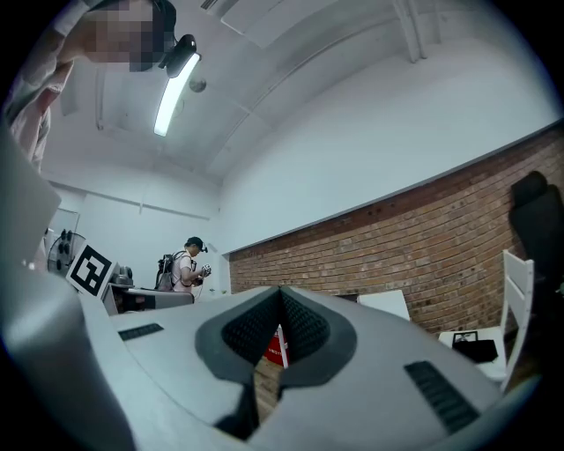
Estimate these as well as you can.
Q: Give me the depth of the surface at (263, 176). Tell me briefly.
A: The surface at (263, 176) sits about 5.9 ft away.
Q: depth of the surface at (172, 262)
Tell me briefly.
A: I'd estimate 3.9 ft.
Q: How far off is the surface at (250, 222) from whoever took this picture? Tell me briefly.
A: It's 5.8 ft away.
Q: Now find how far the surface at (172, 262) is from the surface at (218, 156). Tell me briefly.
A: Best guess: 6.6 ft.
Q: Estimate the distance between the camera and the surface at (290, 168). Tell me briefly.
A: Estimated at 4.8 ft.
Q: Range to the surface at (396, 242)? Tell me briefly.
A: 2.6 ft.
